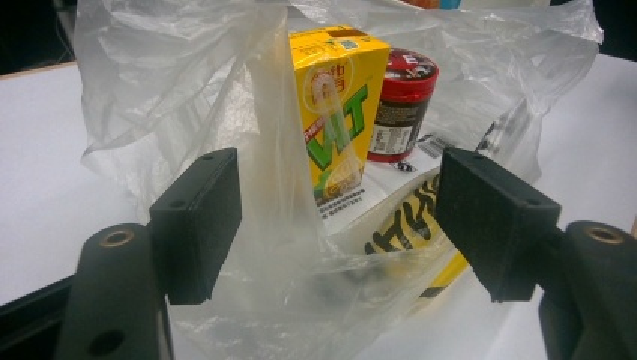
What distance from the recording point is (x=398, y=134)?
0.840ft

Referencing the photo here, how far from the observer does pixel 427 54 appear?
0.951 feet

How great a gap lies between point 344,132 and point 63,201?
197 mm

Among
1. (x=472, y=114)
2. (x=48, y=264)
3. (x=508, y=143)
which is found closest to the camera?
(x=48, y=264)

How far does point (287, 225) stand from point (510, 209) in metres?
0.097

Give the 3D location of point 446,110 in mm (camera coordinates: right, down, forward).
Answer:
(124, -66, 308)

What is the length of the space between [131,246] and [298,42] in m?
0.135

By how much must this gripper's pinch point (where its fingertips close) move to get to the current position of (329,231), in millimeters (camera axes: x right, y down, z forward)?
(-2, 28, 104)

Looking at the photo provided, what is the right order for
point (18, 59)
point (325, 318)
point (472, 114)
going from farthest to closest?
point (18, 59) > point (472, 114) > point (325, 318)

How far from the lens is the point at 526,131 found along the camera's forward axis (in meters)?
0.230

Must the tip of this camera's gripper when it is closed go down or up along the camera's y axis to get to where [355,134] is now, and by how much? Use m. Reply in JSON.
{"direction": "up", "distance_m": 0.036}

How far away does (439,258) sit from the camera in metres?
0.166

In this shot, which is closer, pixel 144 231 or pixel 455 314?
pixel 144 231

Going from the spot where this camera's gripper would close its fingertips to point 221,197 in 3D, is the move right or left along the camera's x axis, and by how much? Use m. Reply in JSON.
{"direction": "left", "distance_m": 0.038}

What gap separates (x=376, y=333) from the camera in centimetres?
16.8

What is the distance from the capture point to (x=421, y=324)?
0.584ft

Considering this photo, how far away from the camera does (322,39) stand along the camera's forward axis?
176mm

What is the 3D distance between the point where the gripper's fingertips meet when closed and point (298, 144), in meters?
0.035

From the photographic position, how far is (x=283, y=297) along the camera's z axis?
0.164 m

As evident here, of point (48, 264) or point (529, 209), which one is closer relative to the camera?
point (529, 209)

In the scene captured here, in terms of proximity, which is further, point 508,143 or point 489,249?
point 508,143

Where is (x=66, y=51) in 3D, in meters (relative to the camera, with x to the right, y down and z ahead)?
(-1.089, -0.558, 1.406)

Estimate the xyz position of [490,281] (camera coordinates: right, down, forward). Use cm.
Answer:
(4.3, 2.5, 7.9)

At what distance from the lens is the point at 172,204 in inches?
3.02

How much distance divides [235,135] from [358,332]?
0.362 ft

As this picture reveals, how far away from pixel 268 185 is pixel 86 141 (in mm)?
221
